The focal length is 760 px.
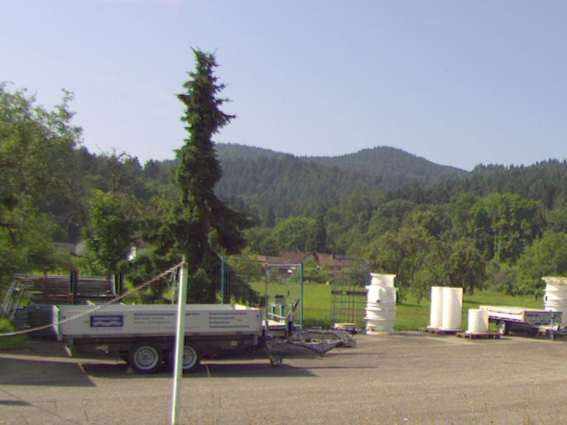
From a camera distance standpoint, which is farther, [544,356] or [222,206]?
[222,206]

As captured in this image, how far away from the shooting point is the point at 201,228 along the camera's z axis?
25674 millimetres

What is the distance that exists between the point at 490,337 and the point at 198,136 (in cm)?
1128

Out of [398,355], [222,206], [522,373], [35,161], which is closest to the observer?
[522,373]

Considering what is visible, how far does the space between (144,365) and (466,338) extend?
1106cm

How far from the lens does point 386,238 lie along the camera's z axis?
2943 inches

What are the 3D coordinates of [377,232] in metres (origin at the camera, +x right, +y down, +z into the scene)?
(9.19, 1.90, 74.85)

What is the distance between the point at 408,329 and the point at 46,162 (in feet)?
68.4

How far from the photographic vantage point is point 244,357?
14.7 m

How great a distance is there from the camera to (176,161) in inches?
1008

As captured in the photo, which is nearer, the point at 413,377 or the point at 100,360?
the point at 413,377

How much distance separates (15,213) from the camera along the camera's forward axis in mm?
42144

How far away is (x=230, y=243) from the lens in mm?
25995

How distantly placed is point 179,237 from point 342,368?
512 inches

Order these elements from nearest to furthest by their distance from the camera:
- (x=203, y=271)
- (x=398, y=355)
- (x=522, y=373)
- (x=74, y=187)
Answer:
(x=522, y=373)
(x=398, y=355)
(x=203, y=271)
(x=74, y=187)

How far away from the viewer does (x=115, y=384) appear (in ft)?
35.9

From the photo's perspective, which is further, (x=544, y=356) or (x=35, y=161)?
(x=35, y=161)

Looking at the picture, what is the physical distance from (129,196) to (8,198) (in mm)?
9853

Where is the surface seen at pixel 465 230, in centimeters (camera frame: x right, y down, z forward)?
(1388, 124, 5745)

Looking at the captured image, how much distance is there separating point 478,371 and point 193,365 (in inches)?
198

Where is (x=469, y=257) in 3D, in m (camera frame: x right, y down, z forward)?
(13.76, 3.14, 55.77)

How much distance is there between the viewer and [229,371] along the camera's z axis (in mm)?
12817

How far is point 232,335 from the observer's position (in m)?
13.4
